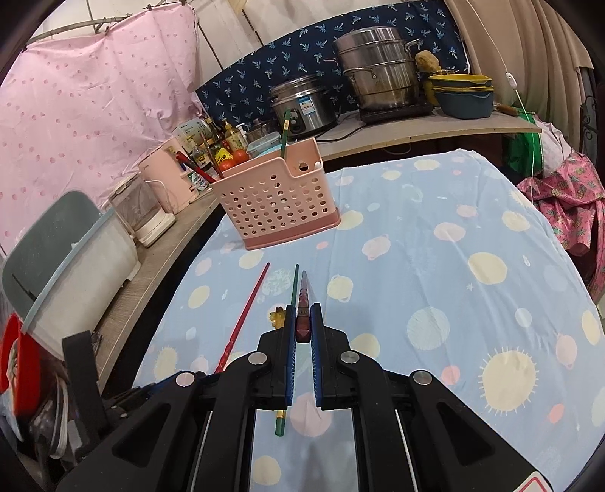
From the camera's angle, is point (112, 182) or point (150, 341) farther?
point (112, 182)

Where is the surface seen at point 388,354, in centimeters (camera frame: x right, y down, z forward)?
(8.4, 9.9, 20.8)

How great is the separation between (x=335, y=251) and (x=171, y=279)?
1.251ft

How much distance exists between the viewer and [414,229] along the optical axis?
317 millimetres

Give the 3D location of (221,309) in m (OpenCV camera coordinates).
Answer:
(-0.129, 0.087, 0.344)

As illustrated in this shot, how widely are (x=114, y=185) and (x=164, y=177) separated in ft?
0.76

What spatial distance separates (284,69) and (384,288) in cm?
117.4

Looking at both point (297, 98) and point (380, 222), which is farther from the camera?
point (297, 98)

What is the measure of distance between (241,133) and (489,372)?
127.0cm

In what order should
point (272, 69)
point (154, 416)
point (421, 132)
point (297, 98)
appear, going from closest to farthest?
point (154, 416) < point (421, 132) < point (297, 98) < point (272, 69)

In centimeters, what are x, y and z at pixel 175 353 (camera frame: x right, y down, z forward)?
(-20.3, 15.7, 30.7)

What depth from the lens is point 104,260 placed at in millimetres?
399

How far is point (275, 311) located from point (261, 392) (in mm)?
234

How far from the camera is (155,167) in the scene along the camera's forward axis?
63.4cm

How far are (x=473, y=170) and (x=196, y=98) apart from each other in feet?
4.59

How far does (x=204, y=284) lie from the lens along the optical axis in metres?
0.41

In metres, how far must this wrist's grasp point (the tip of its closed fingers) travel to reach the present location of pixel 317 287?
0.18

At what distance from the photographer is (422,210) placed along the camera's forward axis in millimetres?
342

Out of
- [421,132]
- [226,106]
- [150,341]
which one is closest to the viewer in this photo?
[150,341]

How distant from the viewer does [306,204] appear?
1.234 ft

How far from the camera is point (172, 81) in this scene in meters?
0.82

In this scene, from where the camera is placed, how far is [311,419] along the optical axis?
0.607 ft

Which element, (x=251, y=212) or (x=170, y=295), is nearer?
(x=251, y=212)

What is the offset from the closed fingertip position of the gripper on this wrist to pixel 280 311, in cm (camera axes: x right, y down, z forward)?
(-3.2, 3.5, 16.1)

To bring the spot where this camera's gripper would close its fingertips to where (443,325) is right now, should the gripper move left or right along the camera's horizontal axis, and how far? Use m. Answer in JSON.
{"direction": "right", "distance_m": 0.142}

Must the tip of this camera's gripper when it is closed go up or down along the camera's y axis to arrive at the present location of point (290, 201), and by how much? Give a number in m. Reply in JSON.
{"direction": "up", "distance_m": 0.121}

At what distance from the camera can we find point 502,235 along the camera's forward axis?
0.24 m
